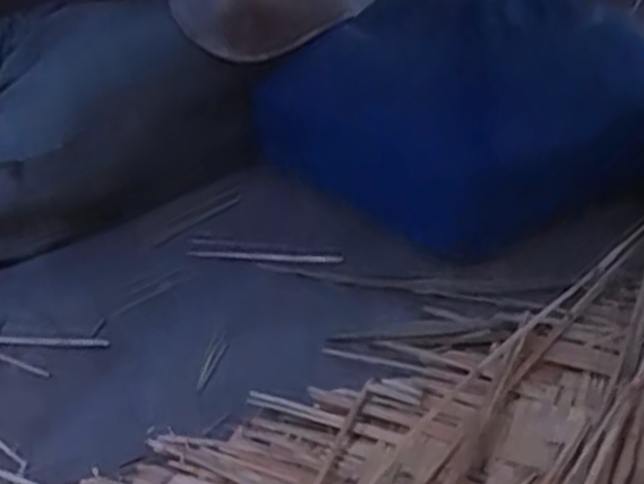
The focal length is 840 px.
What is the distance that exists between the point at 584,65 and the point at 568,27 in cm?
5.1

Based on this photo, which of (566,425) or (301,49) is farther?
(301,49)

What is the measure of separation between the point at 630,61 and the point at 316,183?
0.385 meters

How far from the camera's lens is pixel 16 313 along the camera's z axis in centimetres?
89.2

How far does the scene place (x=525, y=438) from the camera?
0.678 meters

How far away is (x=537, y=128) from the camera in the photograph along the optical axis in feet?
3.148

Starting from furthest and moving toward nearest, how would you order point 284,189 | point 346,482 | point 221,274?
1. point 284,189
2. point 221,274
3. point 346,482

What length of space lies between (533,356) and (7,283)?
0.596 meters

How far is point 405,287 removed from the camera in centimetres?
87.5

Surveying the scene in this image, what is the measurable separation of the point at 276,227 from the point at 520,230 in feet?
0.935

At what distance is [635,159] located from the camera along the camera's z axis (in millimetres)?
939

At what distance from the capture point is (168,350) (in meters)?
0.805

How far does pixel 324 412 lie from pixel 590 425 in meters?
0.214

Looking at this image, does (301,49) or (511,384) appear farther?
(301,49)

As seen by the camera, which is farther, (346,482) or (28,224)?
(28,224)

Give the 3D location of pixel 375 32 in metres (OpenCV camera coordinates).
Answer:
(0.064, -0.255, 1.043)

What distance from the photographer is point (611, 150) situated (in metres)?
0.947

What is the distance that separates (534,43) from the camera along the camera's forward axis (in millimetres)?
981

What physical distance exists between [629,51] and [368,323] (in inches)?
17.98

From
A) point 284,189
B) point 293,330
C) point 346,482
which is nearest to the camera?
point 346,482

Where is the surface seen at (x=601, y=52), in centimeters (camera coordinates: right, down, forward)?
(31.8, -21.5, 98.6)

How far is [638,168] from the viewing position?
934 millimetres

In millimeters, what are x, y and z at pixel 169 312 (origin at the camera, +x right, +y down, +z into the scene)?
(-158, 72, 861)
